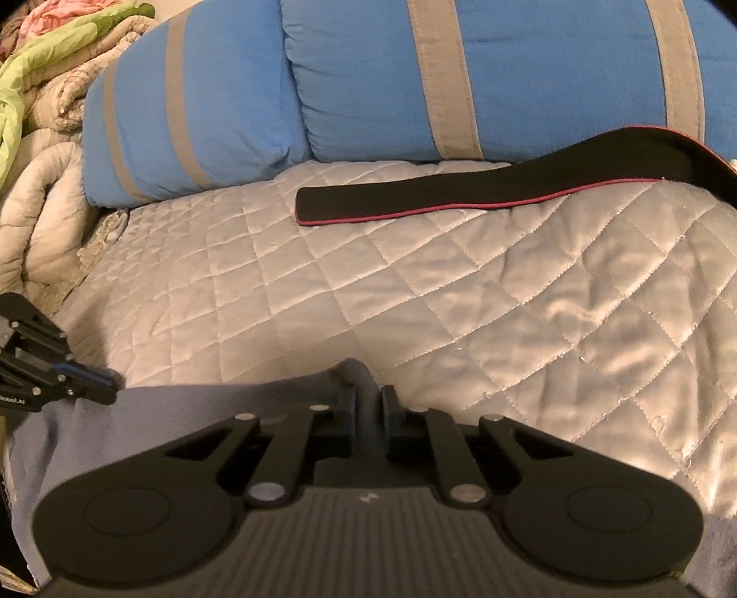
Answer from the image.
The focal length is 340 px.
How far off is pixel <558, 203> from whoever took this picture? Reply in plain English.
The distance between the lens and pixel <558, 203> is 0.211 m.
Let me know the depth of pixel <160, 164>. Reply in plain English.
From the lens, pixel <160, 164> is about 0.459 m away.
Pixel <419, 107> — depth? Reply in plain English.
Pixel <419, 107> has a depth from the camera of 0.277 m.
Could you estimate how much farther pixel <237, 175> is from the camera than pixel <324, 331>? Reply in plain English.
The depth gap between pixel <324, 331> and the farther pixel <237, 175> is 0.214 m.
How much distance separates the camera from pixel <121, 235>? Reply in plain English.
The camera is separated from pixel <121, 235> by 0.540 m.
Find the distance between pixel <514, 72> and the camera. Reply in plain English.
The distance from the camera to pixel <514, 72> is 0.216 m.
